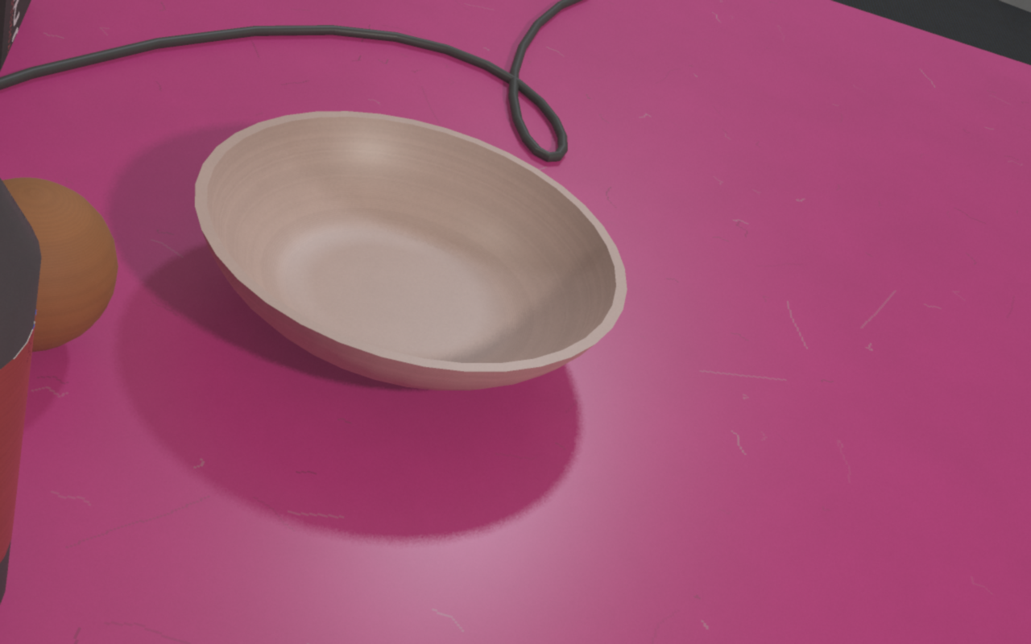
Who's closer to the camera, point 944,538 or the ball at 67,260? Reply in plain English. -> Between point 944,538 and the ball at 67,260, the lens is nearest to the ball at 67,260.
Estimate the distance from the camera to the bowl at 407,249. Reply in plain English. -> Along the camera's viewing axis, the bowl at 407,249 is 39.5 centimeters out.
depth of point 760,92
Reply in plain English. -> The depth at point 760,92 is 56.8 centimeters.
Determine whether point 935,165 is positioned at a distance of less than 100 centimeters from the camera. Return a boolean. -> True
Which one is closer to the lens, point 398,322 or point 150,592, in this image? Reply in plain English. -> Measured from the camera, the closer of point 398,322 and point 150,592 is point 150,592.
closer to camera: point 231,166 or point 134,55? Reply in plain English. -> Of point 231,166 and point 134,55, the lower depth value goes to point 231,166.
